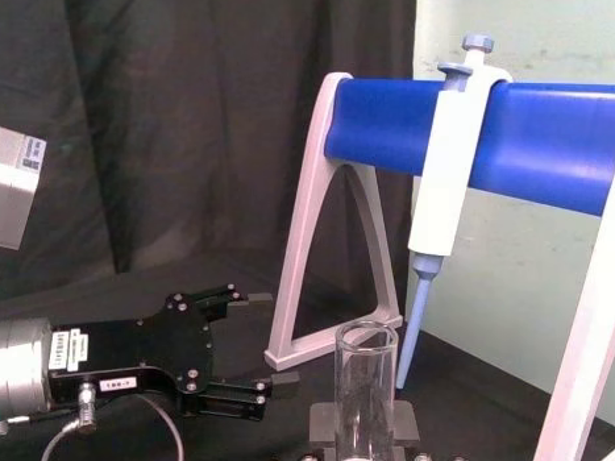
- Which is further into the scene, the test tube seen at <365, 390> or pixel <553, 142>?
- pixel <553, 142>
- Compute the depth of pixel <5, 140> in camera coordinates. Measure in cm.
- 23.5cm
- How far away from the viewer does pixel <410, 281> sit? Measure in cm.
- 95.3cm
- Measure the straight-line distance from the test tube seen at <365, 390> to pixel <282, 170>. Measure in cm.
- 71.8cm
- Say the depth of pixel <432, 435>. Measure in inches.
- 16.3in
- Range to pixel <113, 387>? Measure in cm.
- 31.4cm
